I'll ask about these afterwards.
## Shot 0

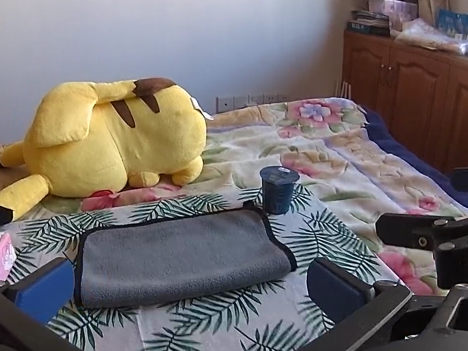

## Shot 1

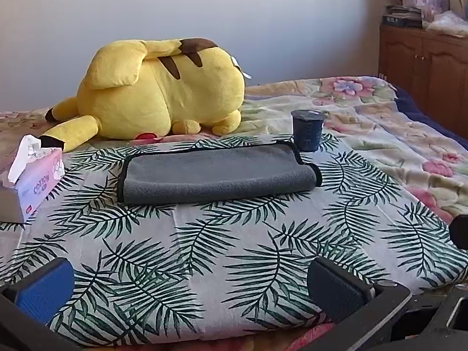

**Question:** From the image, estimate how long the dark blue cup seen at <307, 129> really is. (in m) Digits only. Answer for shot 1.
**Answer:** 0.079

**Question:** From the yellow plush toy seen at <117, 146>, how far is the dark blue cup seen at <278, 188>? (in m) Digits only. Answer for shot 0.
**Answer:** 0.323

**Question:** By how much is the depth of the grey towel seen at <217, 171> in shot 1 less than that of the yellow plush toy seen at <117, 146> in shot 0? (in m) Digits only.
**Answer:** 0.145

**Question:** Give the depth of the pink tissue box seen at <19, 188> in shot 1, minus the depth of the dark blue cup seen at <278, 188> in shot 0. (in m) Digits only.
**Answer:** -0.149

